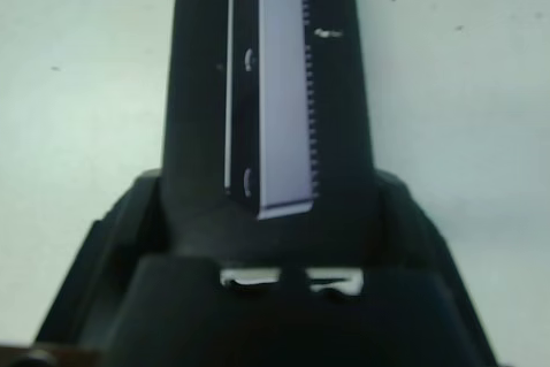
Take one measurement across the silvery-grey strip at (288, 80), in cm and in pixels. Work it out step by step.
Physical size ≈ 1.4 cm
Endpoints: (259, 80), (306, 80)
Size in the image = 306 - 259 = 47 px
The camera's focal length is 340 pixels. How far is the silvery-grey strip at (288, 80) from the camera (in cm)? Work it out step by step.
Distance = focal length · physical size / size in the image = 340 · 1.4 / 47 = 10.1 cm
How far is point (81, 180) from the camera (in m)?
0.148
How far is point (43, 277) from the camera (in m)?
0.150
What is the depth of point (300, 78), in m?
0.100
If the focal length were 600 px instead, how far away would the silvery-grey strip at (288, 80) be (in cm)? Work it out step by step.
Distance = focal length · physical size / size in the image = 600 · 1.4 / 47 = 17.9 cm
